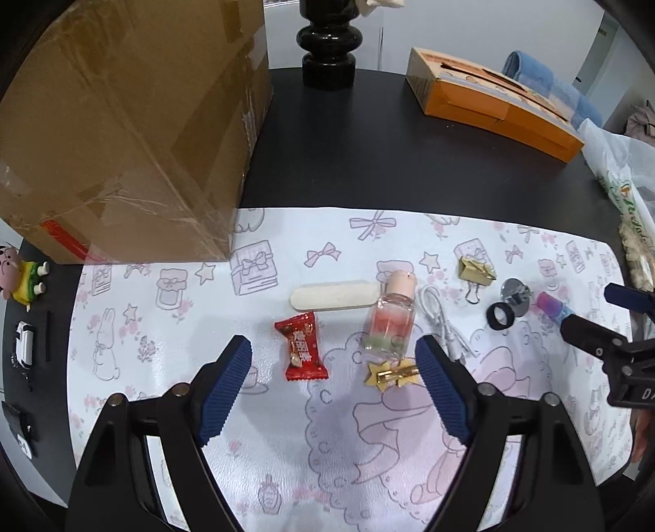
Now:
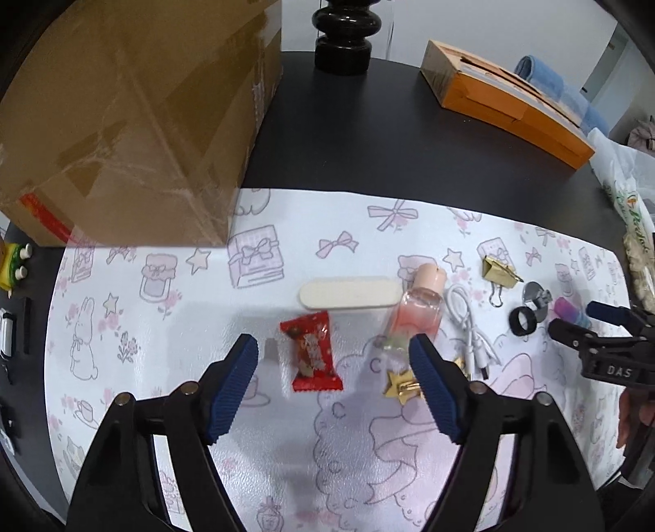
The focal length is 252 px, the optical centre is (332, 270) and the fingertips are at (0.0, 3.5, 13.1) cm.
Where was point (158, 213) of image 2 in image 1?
[169, 236]
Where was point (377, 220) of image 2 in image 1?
[358, 230]
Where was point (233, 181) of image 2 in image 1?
[231, 203]
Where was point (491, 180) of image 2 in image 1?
[473, 183]
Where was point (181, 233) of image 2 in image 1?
[189, 251]
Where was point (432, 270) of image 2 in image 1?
[403, 277]
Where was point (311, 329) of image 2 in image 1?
[300, 327]
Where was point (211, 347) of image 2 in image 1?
[218, 344]
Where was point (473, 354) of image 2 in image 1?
[446, 347]
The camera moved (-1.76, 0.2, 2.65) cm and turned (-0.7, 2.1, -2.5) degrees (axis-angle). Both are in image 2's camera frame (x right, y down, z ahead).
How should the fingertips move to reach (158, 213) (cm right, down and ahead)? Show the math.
In image 1: (169, 236)
Lens distortion: too large to triangulate
Depth by eye ~ 11.4 cm
Right of the camera ~ -9.8 cm
Down from the camera ~ -3.2 cm
From the fingertips = (right, down, depth) - fingertips = (-9.8, -3.2, 11.4) - (0.0, 3.5, 13.1) = (-9.8, -6.7, -1.7) cm
Between the fingers? no
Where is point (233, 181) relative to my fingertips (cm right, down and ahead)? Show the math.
In image 1: (231, 203)
Lens distortion: too large to triangulate
Depth by eye ~ 15.1 cm
Right of the camera ~ -6.6 cm
Down from the camera ~ -6.0 cm
From the fingertips = (right, down, depth) - fingertips = (-6.6, -6.0, 15.1) - (0.0, 3.5, 13.1) = (-6.6, -9.5, 2.0) cm
Between the fingers? no
